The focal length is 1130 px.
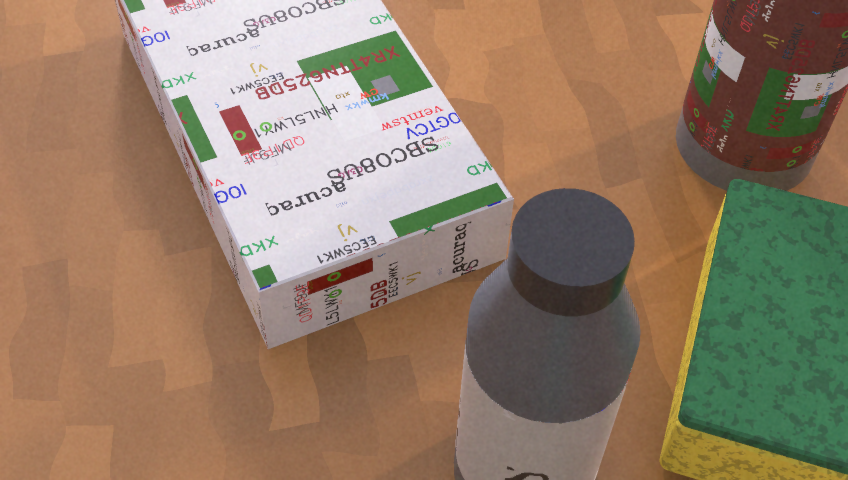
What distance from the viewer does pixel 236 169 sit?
40.6cm

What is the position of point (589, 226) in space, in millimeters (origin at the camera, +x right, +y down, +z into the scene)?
(41, -3, 278)

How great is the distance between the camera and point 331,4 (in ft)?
1.509

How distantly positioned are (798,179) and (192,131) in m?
0.238

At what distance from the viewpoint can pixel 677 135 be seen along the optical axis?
468 millimetres

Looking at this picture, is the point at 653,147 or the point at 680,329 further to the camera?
the point at 653,147

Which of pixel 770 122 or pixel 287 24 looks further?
pixel 287 24

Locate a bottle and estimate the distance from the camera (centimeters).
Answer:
[549,344], 28.5 centimeters

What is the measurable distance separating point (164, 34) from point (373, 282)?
0.136m

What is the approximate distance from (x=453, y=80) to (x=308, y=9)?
0.071 meters

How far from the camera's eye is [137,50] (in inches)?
18.43

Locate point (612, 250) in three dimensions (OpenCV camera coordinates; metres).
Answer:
(0.045, 0.003, 0.274)

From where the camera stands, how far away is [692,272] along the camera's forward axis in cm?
43.0

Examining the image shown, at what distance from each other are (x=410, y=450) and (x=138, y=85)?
205 millimetres

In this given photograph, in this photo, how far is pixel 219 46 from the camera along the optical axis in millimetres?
444

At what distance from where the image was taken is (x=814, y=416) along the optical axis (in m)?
0.352

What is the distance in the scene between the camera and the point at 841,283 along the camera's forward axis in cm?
38.2

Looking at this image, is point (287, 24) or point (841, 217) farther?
point (287, 24)
